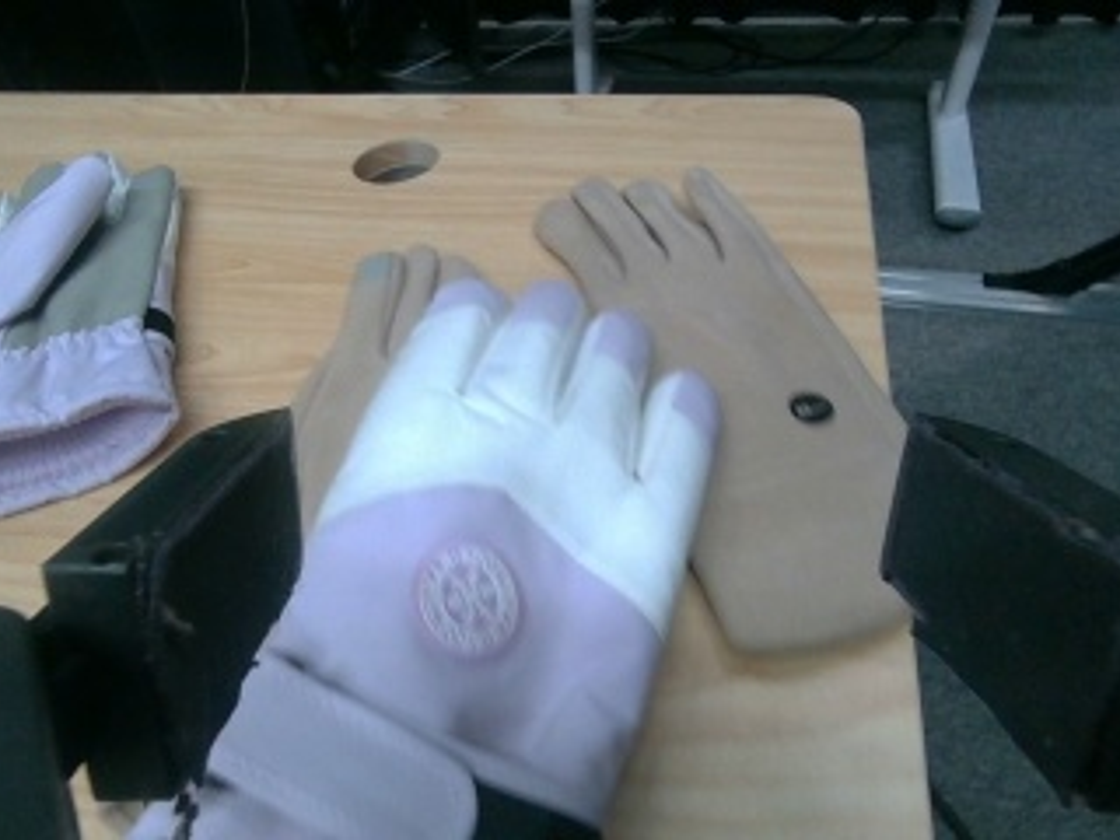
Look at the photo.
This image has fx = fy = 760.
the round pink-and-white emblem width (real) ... 2.5 cm
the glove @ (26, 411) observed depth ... 26.9 cm
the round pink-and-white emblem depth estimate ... 18.6 cm
